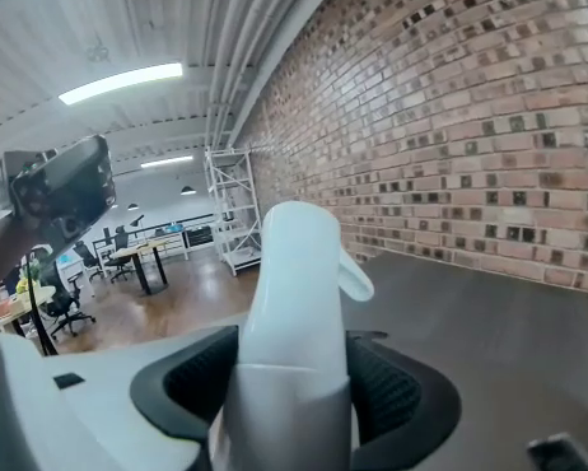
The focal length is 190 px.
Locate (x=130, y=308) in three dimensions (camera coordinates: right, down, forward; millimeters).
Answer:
(-2252, 1028, 2076)

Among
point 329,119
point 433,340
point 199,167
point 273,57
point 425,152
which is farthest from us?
point 199,167

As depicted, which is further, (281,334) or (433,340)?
(433,340)

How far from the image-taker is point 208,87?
206.8 cm

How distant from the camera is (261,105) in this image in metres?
2.008

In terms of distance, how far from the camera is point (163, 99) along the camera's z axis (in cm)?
230.2

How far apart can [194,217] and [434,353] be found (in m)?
5.169

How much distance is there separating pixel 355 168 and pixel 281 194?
1.143 meters

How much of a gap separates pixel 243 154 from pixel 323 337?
315.6 cm

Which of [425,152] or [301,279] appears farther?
[425,152]

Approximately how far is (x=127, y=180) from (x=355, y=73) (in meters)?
5.489

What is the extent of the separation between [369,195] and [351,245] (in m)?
0.370

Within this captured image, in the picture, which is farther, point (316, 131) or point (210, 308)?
point (210, 308)

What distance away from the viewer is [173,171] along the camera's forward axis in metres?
4.286

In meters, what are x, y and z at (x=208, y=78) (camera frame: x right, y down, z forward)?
(-1.168, -2.138, 2.019)

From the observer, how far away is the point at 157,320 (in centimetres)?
180.8

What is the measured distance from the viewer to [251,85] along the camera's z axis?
2136 mm

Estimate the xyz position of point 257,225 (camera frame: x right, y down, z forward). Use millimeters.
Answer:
(-594, -157, 3094)

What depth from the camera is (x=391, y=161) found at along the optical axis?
2.727 feet

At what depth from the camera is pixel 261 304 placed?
91 mm

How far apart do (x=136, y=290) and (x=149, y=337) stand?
171.3cm

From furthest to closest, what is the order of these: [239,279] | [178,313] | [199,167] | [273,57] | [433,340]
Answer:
1. [199,167]
2. [239,279]
3. [178,313]
4. [273,57]
5. [433,340]

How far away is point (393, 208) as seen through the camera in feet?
2.921
